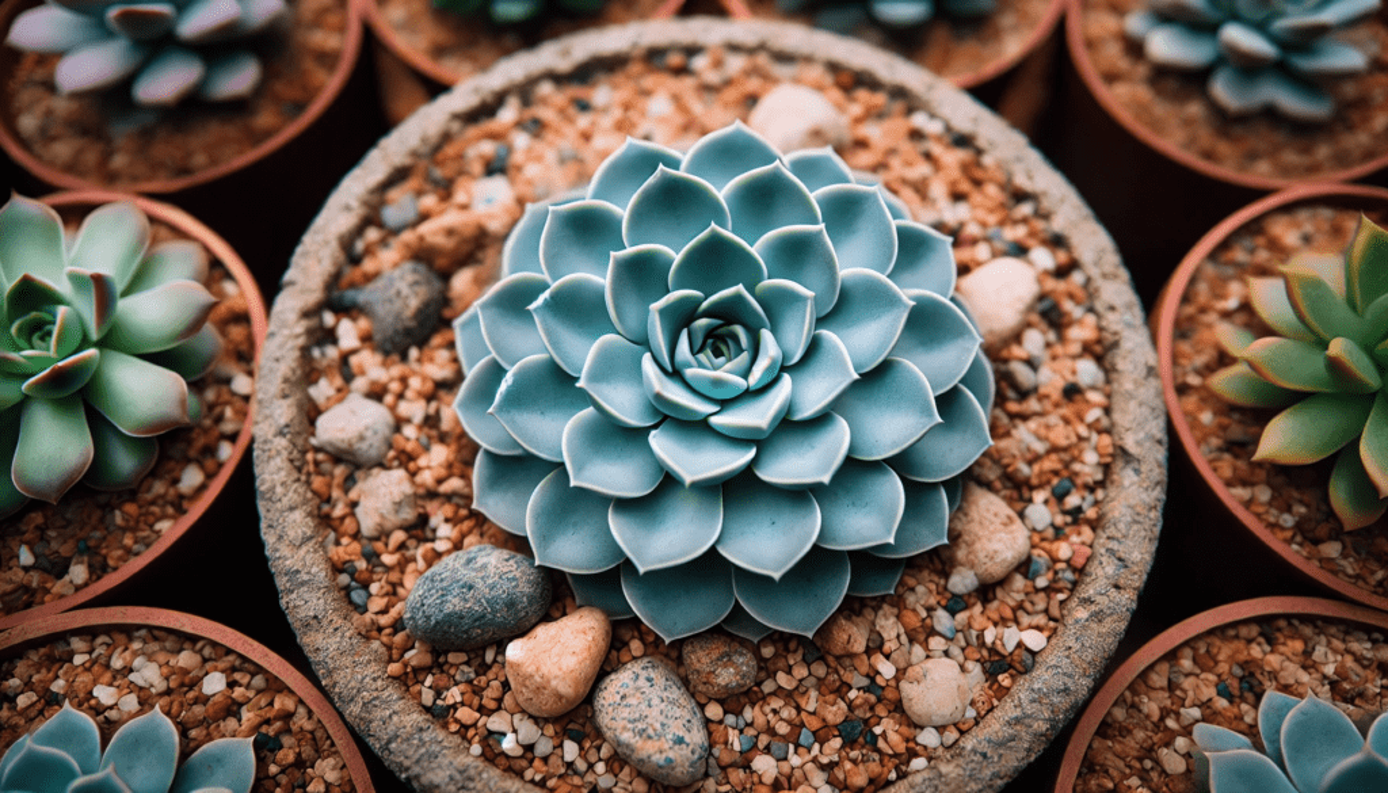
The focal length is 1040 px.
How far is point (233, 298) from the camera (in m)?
0.29
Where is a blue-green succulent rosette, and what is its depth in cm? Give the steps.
Location: (725, 385)
Edge pixels: (466, 377), (991, 397)
Apparent size = sqrt((991 - 466)**2 + (397 - 377)**2) = 525 px
Real size ~ 11.5 cm
Distance from the camera = focal length * real size / apparent size = 1040 * 11.5 / 525 = 22.8 cm
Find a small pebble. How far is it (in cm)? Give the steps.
Location: (476, 599)
Edge pixels: (404, 617), (548, 579)
Apparent size = sqrt((548 - 404)**2 + (617 - 579)**2) = 149 px
Real size ~ 3.4 cm
Distance from the camera = focal length * real size / apparent size = 1040 * 3.4 / 149 = 23.7 cm
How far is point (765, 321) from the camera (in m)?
0.23
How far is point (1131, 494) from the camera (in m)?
0.25
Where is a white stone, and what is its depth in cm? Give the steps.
Location: (799, 118)
Edge pixels: (752, 110), (847, 128)
Apparent size = sqrt((847 - 752)**2 + (128 - 110)**2) = 97 px
Real size ~ 2.7 cm
Distance from the camera = focal length * real size / apparent size = 1040 * 2.7 / 97 = 28.9 cm
